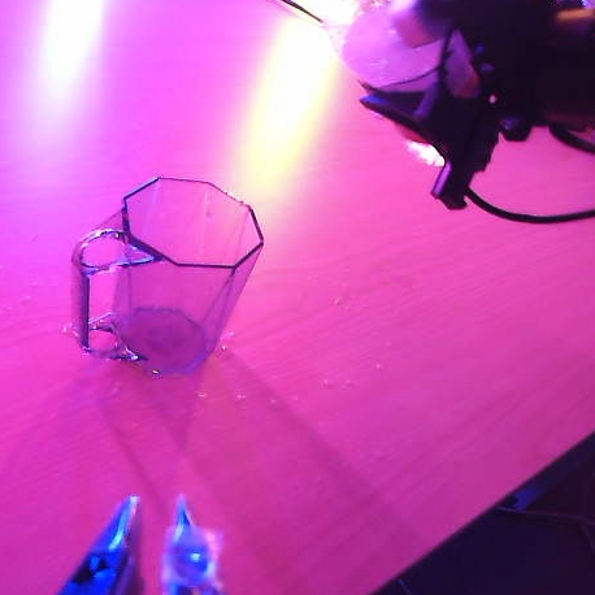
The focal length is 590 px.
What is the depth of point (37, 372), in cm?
36.0
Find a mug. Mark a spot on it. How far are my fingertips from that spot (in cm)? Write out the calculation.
Where the fingertips would meet: at (157, 523), depth ≈ 9.5 cm
Mug: at (161, 269), depth ≈ 30.8 cm
Ahead = object depth - fingertip depth = 30.8 - 9.5 = 21.3 cm
Right of the fingertips ≈ -1.9 cm
Down from the fingertips ≈ -4.7 cm
Total distance = √(ahead² + right² + down²) = √(21.3² + (-1.9)² + (-4.7)²) = 21.9 cm
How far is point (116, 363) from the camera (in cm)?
37.8
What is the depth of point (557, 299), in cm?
55.2
